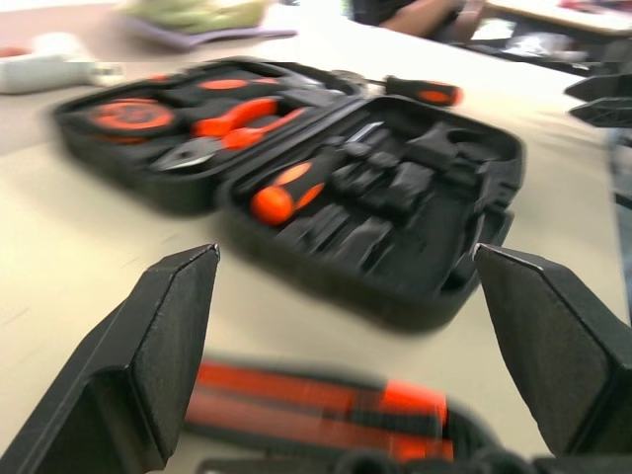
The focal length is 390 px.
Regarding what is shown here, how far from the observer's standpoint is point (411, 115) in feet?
1.146

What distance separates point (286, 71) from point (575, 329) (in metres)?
0.372

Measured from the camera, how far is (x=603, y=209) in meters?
0.305

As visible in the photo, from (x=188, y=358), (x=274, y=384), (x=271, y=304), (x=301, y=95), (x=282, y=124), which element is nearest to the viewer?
(x=188, y=358)

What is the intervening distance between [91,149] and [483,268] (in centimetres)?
23.6

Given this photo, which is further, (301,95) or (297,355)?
(301,95)

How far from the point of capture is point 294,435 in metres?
0.135

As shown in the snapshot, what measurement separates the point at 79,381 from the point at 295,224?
0.152 meters

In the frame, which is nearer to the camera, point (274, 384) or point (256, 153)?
point (274, 384)

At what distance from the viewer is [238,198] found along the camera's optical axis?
0.219 metres

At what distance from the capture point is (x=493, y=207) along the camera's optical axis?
0.231 meters

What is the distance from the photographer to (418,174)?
25.8 centimetres

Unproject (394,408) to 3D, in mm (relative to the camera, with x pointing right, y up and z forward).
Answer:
(29, -63, 143)

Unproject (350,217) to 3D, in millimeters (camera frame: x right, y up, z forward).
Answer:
(20, 12, 235)

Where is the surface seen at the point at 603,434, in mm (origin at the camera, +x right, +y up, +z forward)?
(46, -31, 62)

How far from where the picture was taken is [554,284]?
0.238ft

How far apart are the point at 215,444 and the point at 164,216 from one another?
135 millimetres

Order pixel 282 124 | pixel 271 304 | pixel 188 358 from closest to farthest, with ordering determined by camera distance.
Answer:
1. pixel 188 358
2. pixel 271 304
3. pixel 282 124

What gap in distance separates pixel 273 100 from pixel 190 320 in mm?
271

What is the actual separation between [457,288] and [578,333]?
0.131 m

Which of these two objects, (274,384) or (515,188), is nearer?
(274,384)

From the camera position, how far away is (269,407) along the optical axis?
0.142m

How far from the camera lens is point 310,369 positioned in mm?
162
